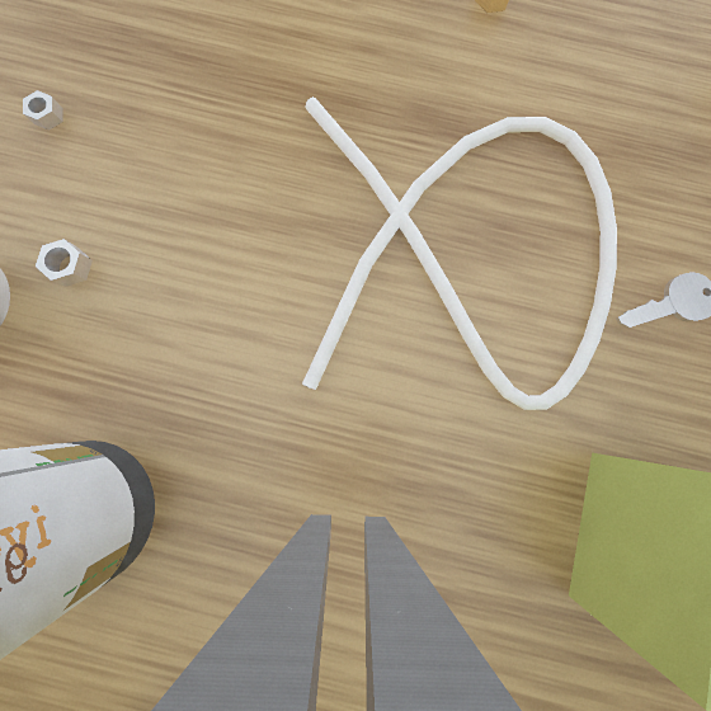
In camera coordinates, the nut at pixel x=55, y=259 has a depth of sixteen centimetres.
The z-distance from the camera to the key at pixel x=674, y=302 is seventeen centimetres.
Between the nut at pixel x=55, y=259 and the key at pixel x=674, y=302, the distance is twenty-seven centimetres.
